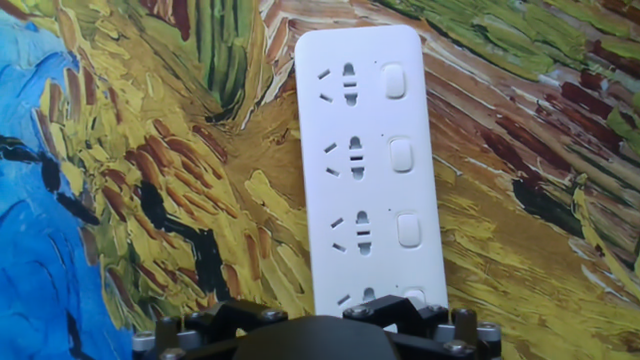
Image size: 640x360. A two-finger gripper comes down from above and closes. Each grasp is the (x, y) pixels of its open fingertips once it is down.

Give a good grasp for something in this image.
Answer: [[288, 171], [436, 159]]

